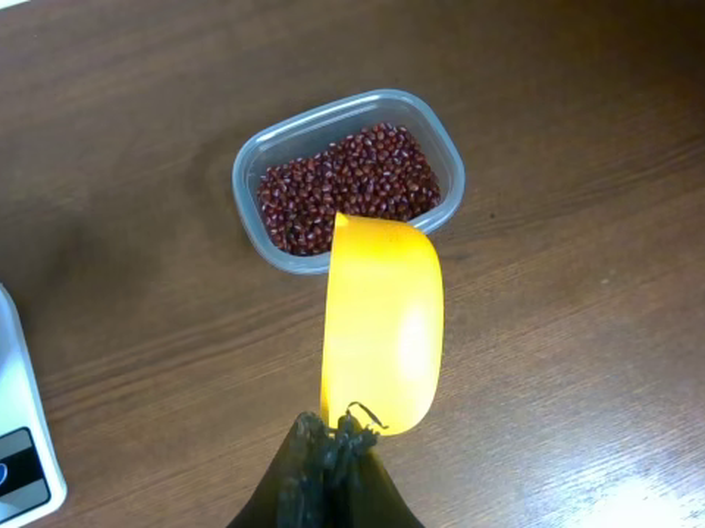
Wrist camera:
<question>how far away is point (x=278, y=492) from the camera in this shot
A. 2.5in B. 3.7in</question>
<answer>A</answer>
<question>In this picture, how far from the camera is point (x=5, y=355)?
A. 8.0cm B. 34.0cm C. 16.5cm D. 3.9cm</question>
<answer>B</answer>
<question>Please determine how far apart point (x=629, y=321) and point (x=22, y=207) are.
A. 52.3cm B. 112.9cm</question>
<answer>A</answer>
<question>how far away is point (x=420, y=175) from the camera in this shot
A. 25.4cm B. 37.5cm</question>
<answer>B</answer>
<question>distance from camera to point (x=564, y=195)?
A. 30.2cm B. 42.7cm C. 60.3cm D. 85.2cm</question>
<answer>B</answer>
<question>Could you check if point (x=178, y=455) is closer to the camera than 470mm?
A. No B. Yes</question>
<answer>B</answer>
